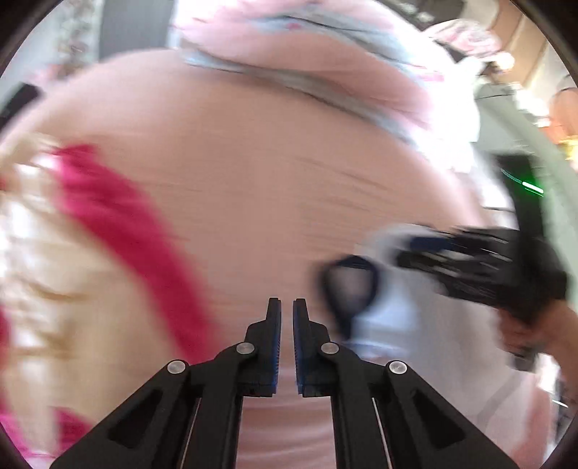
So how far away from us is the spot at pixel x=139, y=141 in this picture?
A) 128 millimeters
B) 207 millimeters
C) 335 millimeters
B)

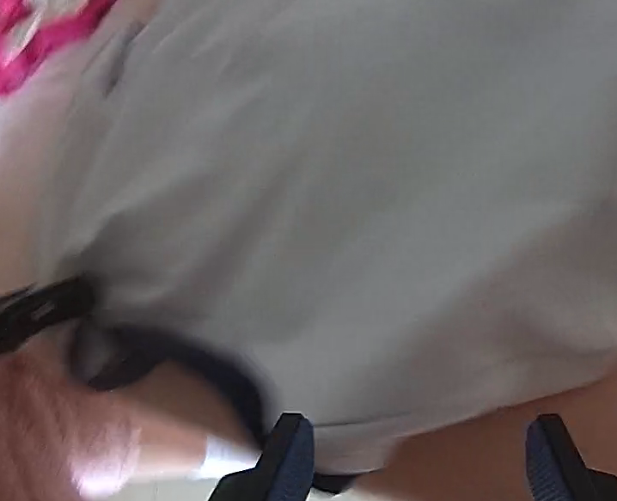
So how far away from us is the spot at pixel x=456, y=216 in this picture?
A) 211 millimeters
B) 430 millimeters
A)

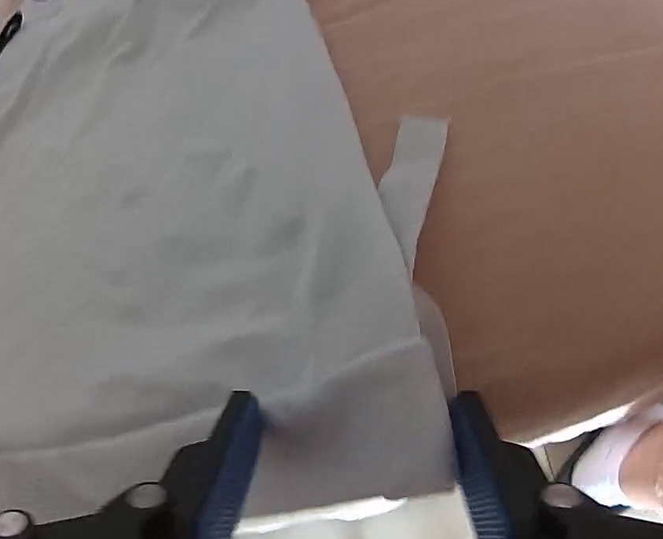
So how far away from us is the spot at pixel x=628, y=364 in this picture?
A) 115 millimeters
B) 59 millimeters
A)

